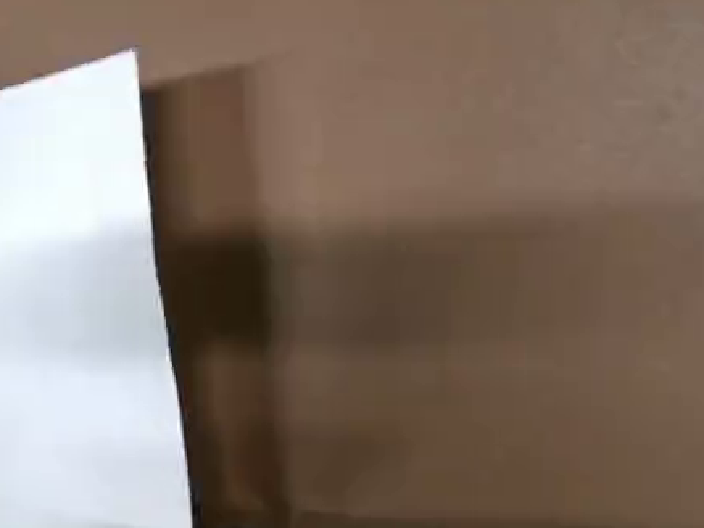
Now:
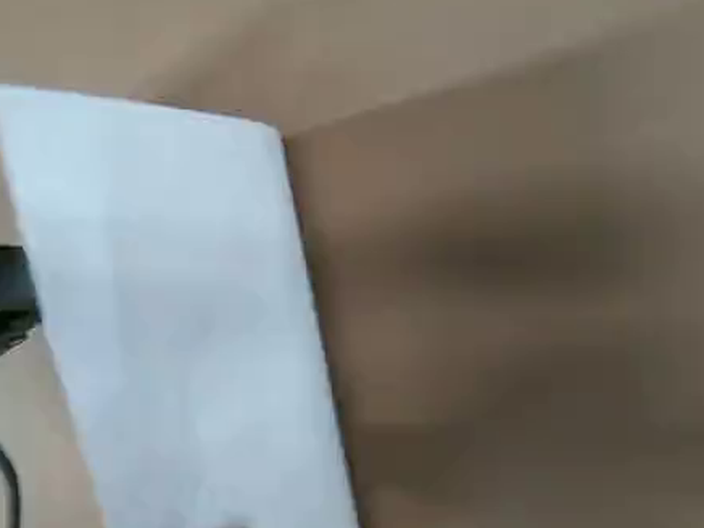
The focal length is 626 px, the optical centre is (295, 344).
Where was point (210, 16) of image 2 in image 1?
out of view
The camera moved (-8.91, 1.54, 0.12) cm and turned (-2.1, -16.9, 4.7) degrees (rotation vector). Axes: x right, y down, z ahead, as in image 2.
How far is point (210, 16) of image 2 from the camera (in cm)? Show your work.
In image 1: out of view, so can't triangulate
Estimated depth ≈ 25.2 cm
